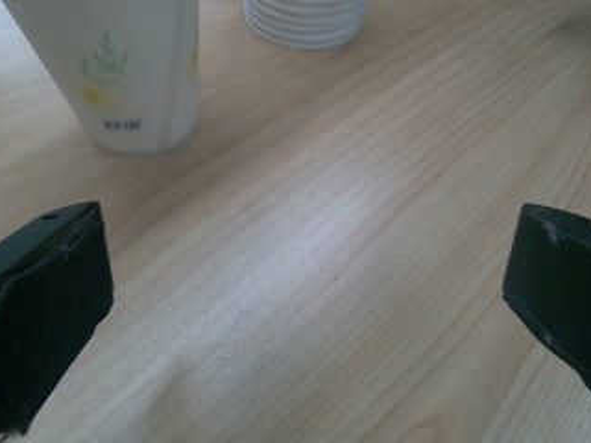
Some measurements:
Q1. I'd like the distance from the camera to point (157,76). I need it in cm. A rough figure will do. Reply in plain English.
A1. The range from the camera to point (157,76) is 14 centimeters.

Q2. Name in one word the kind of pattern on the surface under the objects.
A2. Woodgrain

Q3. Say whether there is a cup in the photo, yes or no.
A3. Yes, there is.

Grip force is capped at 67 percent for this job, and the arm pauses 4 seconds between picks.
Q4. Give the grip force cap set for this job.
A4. 67 percent

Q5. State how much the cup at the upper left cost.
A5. Can't tell from the photo.

